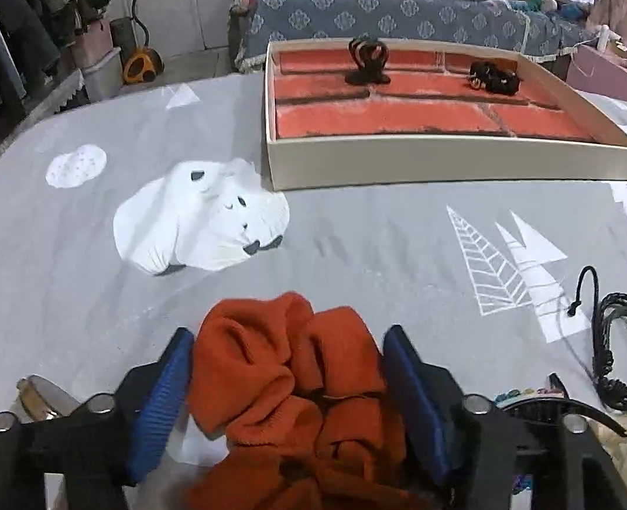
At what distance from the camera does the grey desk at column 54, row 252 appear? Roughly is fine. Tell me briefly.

Roughly 7in.

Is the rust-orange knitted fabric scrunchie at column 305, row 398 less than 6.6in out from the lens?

yes

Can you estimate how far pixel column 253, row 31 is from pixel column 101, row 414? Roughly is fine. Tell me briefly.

Best guess: 56in.

